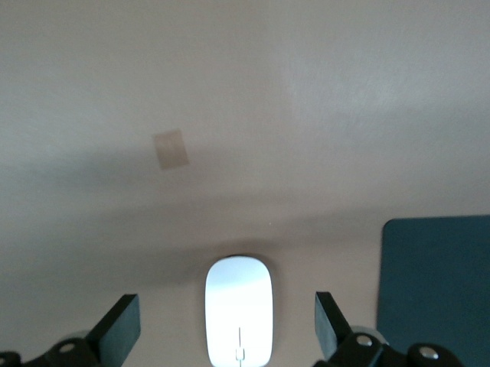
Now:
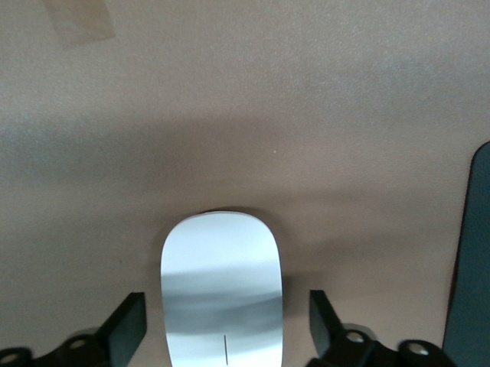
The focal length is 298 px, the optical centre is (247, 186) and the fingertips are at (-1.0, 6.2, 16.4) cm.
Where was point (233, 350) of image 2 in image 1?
[244, 338]
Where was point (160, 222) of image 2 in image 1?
[203, 261]
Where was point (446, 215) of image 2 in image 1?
[371, 260]
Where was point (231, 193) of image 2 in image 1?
[244, 244]
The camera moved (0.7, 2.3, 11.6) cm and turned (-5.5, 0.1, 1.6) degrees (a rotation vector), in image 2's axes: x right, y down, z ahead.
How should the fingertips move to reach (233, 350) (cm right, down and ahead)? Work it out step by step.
Match in image 1: (244, 338)
Lens distortion: small
Without the rotation = (244, 338) rotated by (5.5, -0.1, -1.6) degrees = (247, 304)
Disparity in y = 304 − 350 = -46 px
Pixels from centre = 304 − 186 = 118 px
Depth = (focal length × move down − pixels from centre × move ahead) ÷ disparity = (298 × 2.3 − 118 × 11.6) ÷ (-46) = (685.4 − 1368.8) ÷ (-46) = -683.4 ÷ (-46) = 14.9 cm
Right of the camera = (x − centre x) × depth ÷ focal length = (233 − 247) × 14.9 ÷ 298 = -0.7 cm
Down from the camera = (y − centre y) × depth ÷ focal length = (350 − 186) × 14.9 ÷ 298 = 8.2 cm
From the fingertips = (right, down, depth) − fingertips = (-0.7, 8.2, 14.9) − (-1.0, 6.2, 16.4) = (0.3, 2.0, -1.5) cm
Between the fingers? no
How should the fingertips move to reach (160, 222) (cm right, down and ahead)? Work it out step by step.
Match in image 1: (203, 261)
Lens distortion: small
Without the rotation = (203, 261) rotated by (5.5, -0.1, -1.6) degrees = (205, 232)
Disparity in x = 205 − 160 = 45 px
Pixels from centre = 205 − 247 = -42 px
Depth = (focal length × move right − pixels from centre × move ahead) ÷ disparity = (298 × 0.7 − (-42) × 11.6) ÷ 45 = (208.6 − (-487.2)) ÷ 45 = 695.8 ÷ 45 = 15.5 cm
Right of the camera = (x − centre x) × depth ÷ focal length = (160 − 247) × 15.5 ÷ 298 = -4.5 cm
Down from the camera = (y − centre y) × depth ÷ focal length = (222 − 186) × 15.5 ÷ 298 = 1.9 cm
From the fingertips = (right, down, depth) − fingertips = (-4.5, 1.9, 15.5) − (-1.0, 6.2, 16.4) = (-3.5, -4.3, -0.9) cm
Between the fingers? no
